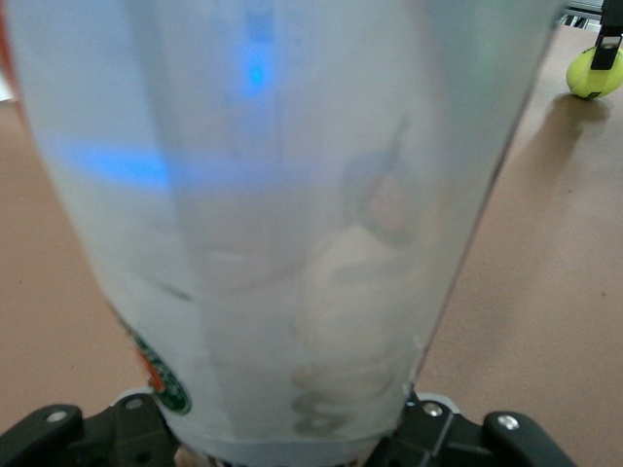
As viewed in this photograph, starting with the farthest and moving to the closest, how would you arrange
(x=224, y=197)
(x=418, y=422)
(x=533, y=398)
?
(x=533, y=398), (x=418, y=422), (x=224, y=197)

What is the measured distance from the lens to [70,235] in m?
0.25

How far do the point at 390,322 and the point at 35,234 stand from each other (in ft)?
0.86

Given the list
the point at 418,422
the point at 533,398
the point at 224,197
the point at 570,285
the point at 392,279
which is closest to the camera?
the point at 224,197

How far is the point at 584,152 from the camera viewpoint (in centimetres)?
41.0

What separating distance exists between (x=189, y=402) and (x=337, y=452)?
0.134 feet

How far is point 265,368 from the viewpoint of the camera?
7.8cm

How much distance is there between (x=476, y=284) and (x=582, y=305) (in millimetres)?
69

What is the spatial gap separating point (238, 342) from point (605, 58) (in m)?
0.61

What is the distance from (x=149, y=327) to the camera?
8.3 centimetres

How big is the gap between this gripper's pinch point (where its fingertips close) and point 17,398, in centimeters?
12.7

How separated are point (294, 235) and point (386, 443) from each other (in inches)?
2.37

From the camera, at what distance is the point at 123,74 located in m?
0.05

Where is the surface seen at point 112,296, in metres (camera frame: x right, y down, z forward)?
(-0.049, 0.014, 0.092)

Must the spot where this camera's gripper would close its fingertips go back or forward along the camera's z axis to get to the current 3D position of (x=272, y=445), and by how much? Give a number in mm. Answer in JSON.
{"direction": "back", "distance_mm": 72}

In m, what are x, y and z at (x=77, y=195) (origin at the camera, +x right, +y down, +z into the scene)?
(-0.047, -0.008, 0.075)

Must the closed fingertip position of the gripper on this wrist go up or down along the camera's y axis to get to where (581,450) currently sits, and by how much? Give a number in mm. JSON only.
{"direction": "down", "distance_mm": 38}

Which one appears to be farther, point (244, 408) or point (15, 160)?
point (15, 160)

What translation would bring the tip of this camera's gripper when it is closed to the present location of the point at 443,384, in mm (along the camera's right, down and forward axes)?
(77, 14, 31)

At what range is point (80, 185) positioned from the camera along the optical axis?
0.07 m

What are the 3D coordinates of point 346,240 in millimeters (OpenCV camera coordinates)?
(6, 1, 68)

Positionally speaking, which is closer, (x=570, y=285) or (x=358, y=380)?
(x=358, y=380)

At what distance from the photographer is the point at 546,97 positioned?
52.4 centimetres

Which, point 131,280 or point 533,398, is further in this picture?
point 533,398

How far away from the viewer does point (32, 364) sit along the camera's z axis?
0.18 m

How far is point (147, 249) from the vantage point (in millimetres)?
69
